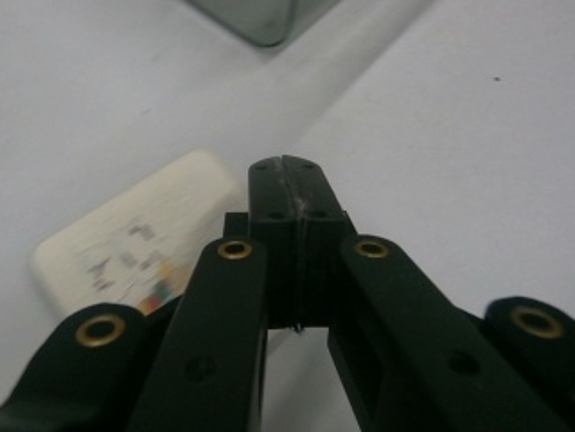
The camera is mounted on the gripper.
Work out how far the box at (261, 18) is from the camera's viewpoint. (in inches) 5.8 in.
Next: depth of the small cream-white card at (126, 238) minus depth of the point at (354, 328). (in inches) 1.3 in.
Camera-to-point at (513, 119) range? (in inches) 5.9 in.
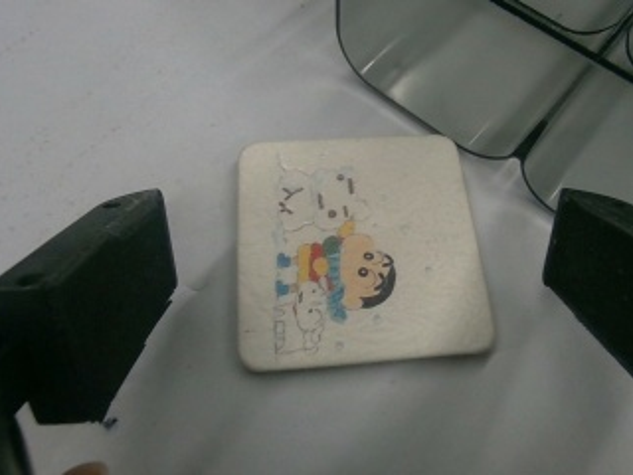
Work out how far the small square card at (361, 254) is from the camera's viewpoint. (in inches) 4.1 in.
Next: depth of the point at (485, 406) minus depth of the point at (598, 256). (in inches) 0.9 in.
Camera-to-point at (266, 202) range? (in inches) 4.3 in.
